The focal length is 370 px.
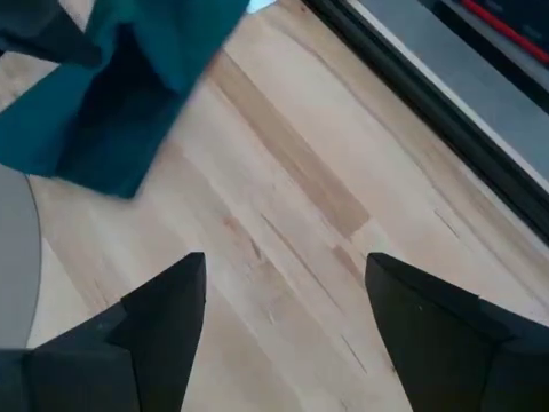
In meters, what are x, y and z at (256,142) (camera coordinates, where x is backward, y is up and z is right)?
(-0.320, 0.055, -0.016)

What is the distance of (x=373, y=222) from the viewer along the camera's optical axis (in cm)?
30.4

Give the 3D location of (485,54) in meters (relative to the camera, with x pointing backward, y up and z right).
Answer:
(-1.393, 0.557, 0.774)

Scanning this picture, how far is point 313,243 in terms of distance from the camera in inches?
11.69

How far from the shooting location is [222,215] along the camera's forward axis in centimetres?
29.9

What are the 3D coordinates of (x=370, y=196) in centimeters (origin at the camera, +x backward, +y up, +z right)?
(-31.1, 0.8, 7.8)

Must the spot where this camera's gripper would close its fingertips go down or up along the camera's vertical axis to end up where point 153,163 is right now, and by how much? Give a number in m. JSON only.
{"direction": "up", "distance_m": 0.055}

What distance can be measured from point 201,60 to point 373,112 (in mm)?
163

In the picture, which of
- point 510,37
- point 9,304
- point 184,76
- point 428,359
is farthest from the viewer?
point 510,37

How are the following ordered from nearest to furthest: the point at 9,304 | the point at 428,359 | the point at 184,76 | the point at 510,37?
the point at 428,359 → the point at 9,304 → the point at 184,76 → the point at 510,37

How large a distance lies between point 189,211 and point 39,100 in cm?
16.9

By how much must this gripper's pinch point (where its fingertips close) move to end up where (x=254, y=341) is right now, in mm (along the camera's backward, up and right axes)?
(-163, -81, -20)

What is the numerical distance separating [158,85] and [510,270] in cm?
33.2

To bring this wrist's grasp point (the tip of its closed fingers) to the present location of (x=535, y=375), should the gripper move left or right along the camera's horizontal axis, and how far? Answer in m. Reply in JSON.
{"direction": "right", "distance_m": 0.032}

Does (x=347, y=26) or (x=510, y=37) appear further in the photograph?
(x=510, y=37)

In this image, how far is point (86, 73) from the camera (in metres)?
0.32

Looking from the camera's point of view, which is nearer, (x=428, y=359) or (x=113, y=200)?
(x=428, y=359)

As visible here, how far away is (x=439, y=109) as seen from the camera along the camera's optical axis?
0.32 metres

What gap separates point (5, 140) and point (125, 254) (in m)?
0.15

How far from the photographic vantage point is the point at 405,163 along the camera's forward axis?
1.053 feet

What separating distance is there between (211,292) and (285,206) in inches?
3.54

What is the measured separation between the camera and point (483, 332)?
6.4cm

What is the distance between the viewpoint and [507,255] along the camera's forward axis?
0.989ft

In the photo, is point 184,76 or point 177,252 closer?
point 177,252

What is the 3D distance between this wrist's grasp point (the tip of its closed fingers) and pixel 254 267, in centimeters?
18.2

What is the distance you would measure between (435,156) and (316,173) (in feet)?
0.34

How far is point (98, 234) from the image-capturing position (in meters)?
0.29
